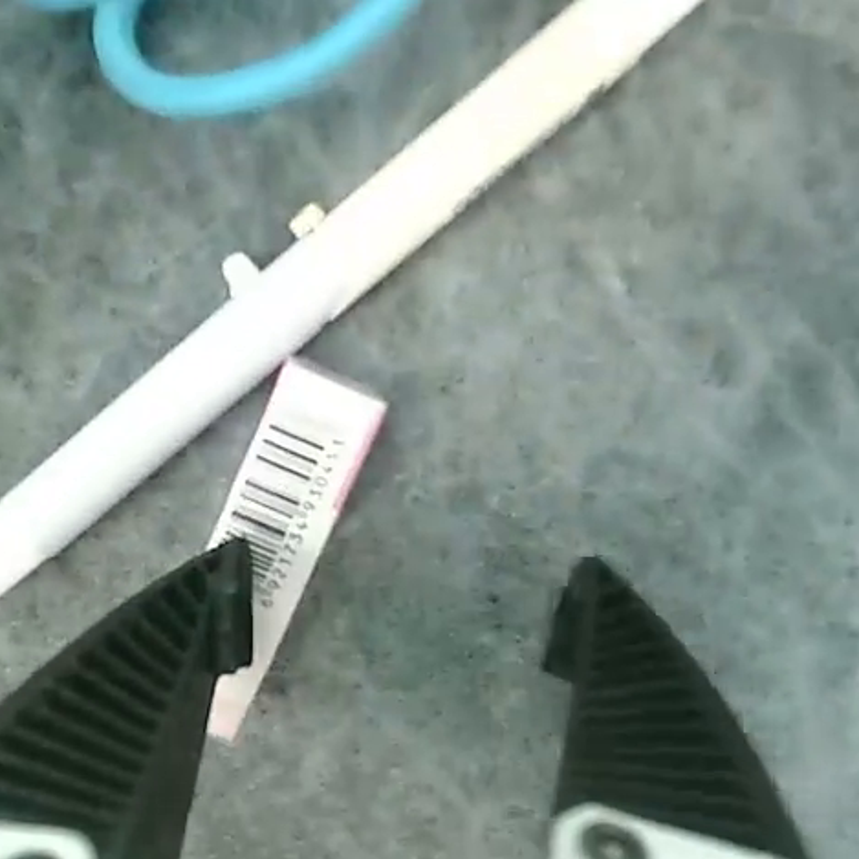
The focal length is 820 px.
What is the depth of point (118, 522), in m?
0.14
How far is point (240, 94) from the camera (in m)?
0.11
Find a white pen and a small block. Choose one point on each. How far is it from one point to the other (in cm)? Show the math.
White pen: at (323, 293), depth ≈ 11.8 cm
Small block: at (288, 497), depth ≈ 11.9 cm
Difference across the image ≈ 3.0 cm
Depth difference = 11.9 − 11.8 = 0.1 cm
Total distance = √(difference across the image² + depth difference²) = √(3.0² + 0.1²) = 3.0 cm
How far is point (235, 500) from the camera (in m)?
0.12
